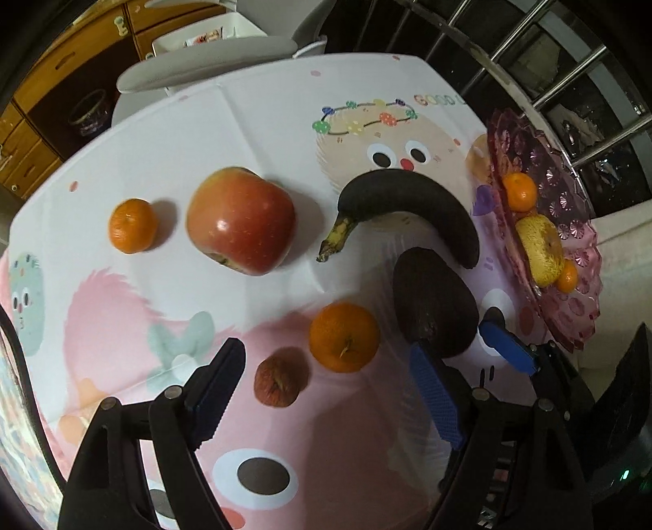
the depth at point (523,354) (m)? 0.132 m
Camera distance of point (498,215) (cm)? 17.0 cm
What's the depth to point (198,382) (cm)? 7.8 cm
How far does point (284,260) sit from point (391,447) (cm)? 17.4 cm
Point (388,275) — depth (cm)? 19.0 cm
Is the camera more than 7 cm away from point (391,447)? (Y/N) Y
